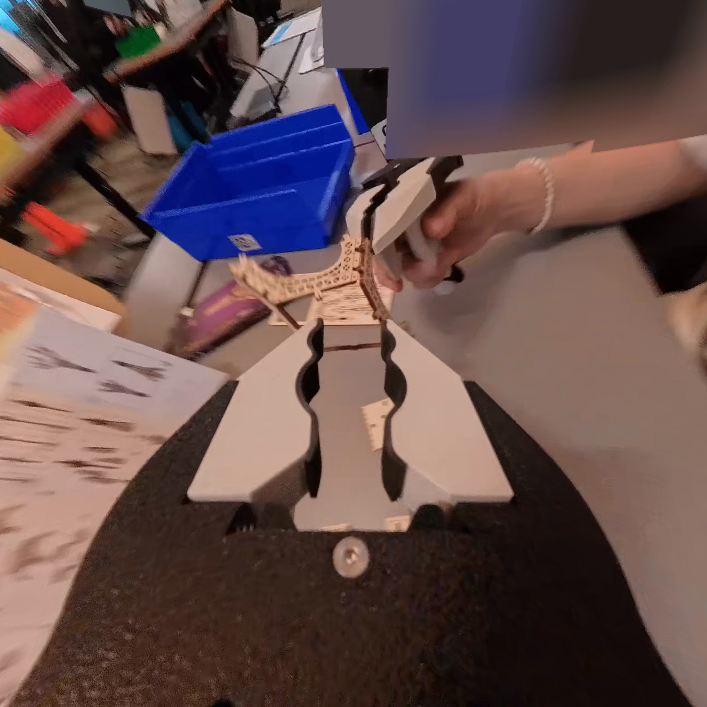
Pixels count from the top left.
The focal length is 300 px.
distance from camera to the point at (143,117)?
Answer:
Around 255 cm
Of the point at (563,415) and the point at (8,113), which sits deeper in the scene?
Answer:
The point at (8,113)
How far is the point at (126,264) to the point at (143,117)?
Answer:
Around 143 cm
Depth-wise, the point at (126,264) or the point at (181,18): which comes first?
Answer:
The point at (126,264)
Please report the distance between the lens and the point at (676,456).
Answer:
Around 22 cm
